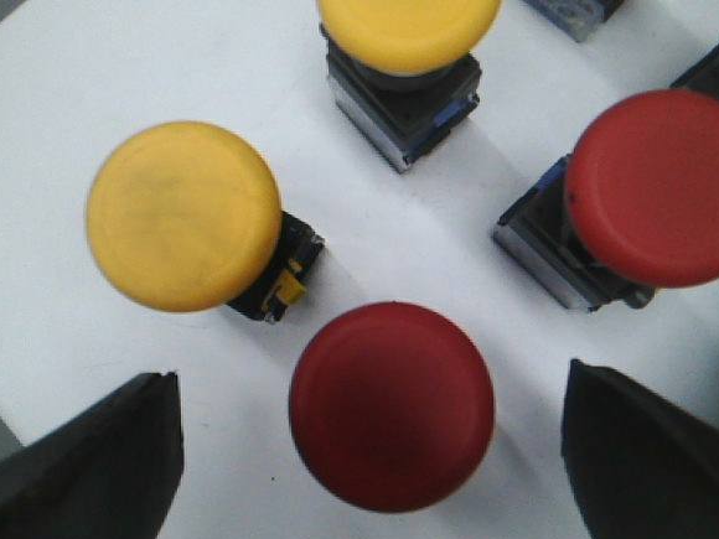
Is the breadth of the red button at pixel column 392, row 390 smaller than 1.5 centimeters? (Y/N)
N

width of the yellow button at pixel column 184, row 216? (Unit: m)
about 0.037 meters

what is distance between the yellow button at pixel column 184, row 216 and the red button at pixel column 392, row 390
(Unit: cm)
about 5.2 centimeters

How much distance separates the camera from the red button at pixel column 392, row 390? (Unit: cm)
about 11.2 centimeters

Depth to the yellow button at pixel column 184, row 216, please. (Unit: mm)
about 117 millimeters

